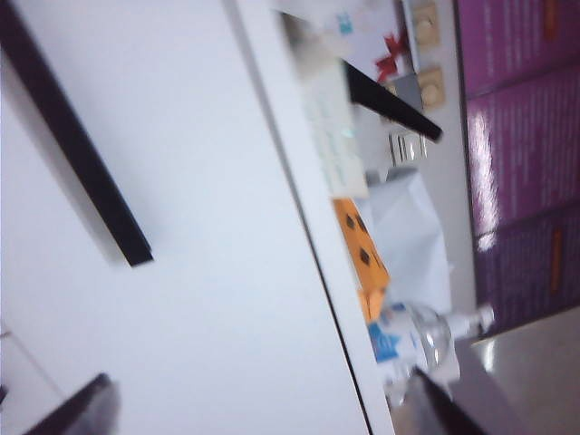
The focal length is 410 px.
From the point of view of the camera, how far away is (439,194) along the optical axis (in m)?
1.043

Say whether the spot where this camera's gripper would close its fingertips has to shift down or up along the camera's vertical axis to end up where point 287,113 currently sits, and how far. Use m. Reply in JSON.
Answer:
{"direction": "up", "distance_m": 0.094}

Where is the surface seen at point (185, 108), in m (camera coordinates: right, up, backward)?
(-0.058, 0.057, -0.213)

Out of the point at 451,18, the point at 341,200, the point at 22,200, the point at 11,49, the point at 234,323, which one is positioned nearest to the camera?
the point at 11,49

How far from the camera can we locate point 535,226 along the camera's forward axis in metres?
1.142

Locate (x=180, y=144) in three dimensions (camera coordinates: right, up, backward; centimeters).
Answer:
(-6.3, 4.0, -22.1)

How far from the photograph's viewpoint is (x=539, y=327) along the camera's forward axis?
4.365 ft

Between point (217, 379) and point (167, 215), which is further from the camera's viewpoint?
point (217, 379)

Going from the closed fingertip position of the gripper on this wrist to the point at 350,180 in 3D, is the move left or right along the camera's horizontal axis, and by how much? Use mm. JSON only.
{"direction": "right", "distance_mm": 54}

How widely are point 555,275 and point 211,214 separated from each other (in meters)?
1.313

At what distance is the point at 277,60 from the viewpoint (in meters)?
0.209

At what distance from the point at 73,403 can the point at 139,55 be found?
0.168 m

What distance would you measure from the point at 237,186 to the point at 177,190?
3.4 cm

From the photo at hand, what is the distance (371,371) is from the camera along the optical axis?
31.8 cm

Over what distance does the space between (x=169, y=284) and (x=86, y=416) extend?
180 mm

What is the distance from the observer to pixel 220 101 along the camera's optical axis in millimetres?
215

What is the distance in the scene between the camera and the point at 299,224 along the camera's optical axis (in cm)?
25.3

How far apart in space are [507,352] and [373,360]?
126.0 centimetres

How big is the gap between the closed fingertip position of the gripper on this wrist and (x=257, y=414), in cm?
25.2

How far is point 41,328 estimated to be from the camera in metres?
0.252

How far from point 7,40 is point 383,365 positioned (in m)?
0.433

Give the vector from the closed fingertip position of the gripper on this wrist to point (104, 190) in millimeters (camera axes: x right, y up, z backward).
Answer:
(-90, 52, -117)

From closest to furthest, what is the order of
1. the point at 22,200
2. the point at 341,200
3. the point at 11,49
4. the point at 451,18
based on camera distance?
the point at 11,49 → the point at 22,200 → the point at 341,200 → the point at 451,18

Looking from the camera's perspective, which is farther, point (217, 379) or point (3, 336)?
point (217, 379)

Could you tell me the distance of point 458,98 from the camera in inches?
36.62

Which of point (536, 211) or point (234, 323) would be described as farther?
point (536, 211)

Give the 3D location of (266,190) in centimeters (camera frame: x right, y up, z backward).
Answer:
(-1.8, 1.6, -24.1)
